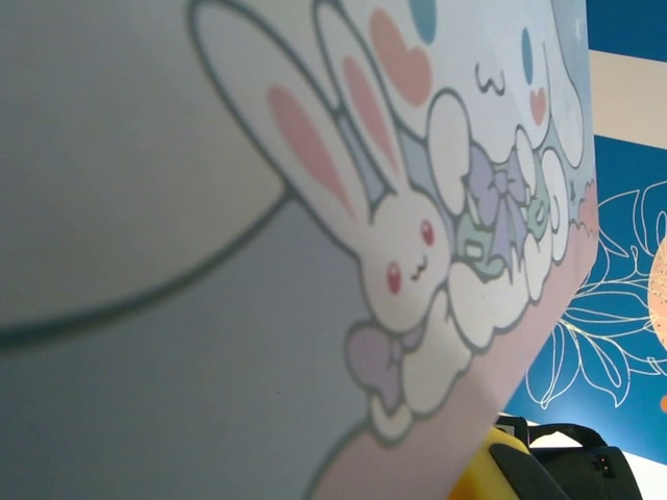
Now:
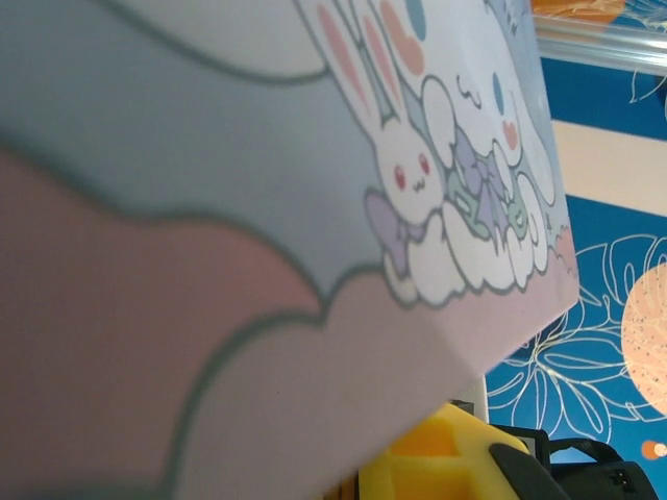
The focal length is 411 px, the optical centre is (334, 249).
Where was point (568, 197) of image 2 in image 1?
[598, 139]
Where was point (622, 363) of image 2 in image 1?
[647, 316]
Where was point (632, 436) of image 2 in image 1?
[651, 392]
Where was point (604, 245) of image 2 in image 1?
[636, 192]
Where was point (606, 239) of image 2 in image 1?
[638, 186]
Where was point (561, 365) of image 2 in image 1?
[581, 319]
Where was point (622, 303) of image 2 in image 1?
[652, 254]
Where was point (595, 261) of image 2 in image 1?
[624, 210]
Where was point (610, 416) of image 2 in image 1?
[629, 370]
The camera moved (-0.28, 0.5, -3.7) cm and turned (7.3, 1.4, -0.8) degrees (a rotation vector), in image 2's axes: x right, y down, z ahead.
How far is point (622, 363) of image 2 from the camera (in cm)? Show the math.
Same point in image 1: (647, 316)
Lens distortion: small
Corrected for the turn = (647, 316) rotated by (-7.3, -1.4, 0.8) degrees = (639, 374)
Shift in x = 639 - 622 = 17 px
Pixels from centre = 639 - 334 = 305 px
Depth = (focal length * move right - pixels from centre * move ahead) / shift = (411 * (-0.28) - 305 * (-3.7)) / 17 = (-115.08 - (-1128.5)) / 17 = 1013.42 / 17 = 59.6 cm
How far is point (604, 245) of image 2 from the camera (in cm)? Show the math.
Same point in image 1: (636, 192)
Lens distortion: small
Corrected for the turn = (636, 192) rotated by (-7.3, -1.4, 0.8) degrees = (619, 249)
Shift in x = 619 - 604 = 15 px
Pixels from centre = 619 - 334 = 285 px
Depth = (focal length * move right - pixels from centre * move ahead) / shift = (411 * (-0.28) - 285 * (-3.7)) / 15 = (-115.08 - (-1054.5)) / 15 = 939.42 / 15 = 62.6 cm
